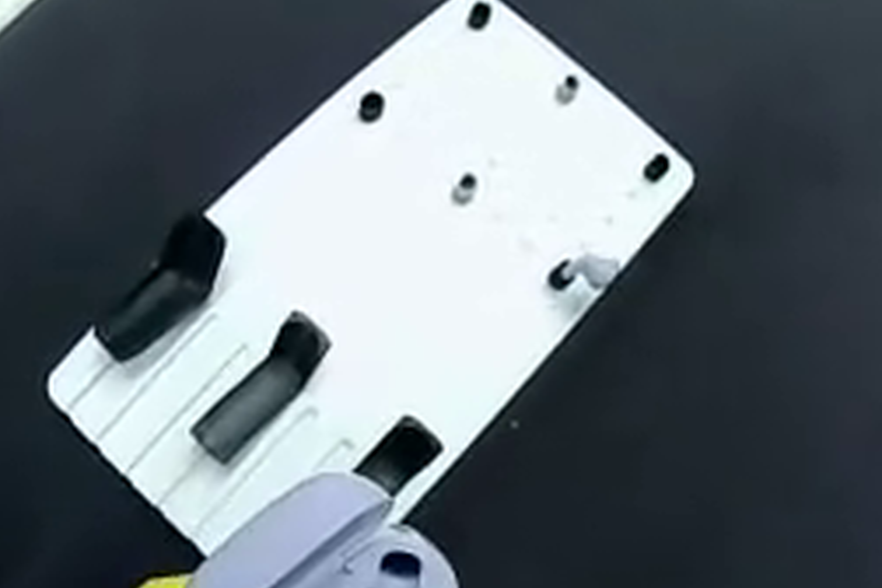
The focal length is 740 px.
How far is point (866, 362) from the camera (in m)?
0.369
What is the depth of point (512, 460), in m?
0.329
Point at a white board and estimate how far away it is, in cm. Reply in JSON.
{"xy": [355, 225], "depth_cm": 32.7}
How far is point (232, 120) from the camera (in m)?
0.330
